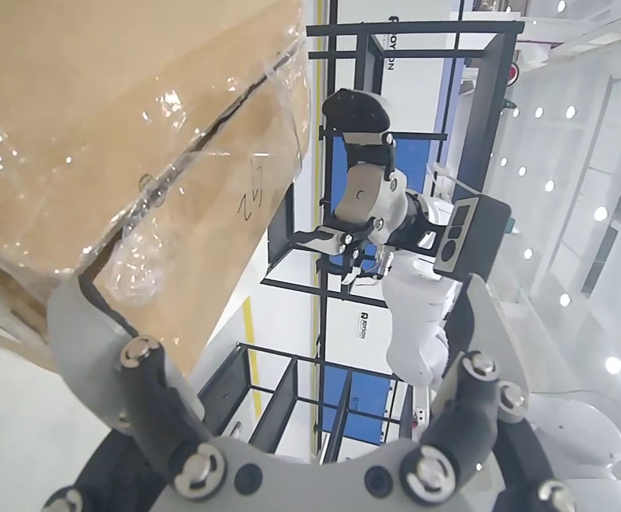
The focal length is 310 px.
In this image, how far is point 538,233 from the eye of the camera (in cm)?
478.1

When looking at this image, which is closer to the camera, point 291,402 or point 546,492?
point 546,492

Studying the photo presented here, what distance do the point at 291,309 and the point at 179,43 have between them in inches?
109.00

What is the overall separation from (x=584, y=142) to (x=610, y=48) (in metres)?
1.185

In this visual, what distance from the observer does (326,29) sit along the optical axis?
77.7 cm

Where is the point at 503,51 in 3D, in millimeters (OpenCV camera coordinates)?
(432, -458, 659)

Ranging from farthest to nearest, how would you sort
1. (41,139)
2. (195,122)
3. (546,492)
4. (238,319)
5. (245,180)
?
(238,319) → (245,180) → (195,122) → (41,139) → (546,492)

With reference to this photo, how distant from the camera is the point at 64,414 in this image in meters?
0.284

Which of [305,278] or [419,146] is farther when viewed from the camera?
[305,278]

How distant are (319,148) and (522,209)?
13.083 feet

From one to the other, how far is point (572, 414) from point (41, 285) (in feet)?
2.103

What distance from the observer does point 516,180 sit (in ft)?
16.674

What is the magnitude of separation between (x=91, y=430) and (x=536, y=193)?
6.005 m

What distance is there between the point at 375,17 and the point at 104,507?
318.7 centimetres

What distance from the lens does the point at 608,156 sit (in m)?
3.856

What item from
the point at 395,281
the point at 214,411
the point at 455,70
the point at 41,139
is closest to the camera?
the point at 41,139

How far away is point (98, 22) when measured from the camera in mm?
100

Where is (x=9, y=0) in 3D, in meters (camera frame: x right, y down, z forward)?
(-0.080, -0.068, 0.073)

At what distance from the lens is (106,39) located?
10.4 cm

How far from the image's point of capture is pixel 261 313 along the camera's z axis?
2.238 m

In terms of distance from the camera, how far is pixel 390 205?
286 mm

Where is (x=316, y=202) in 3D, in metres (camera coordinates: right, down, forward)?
(0.064, -0.557, 3.232)

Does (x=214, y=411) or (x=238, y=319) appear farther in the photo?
(x=238, y=319)
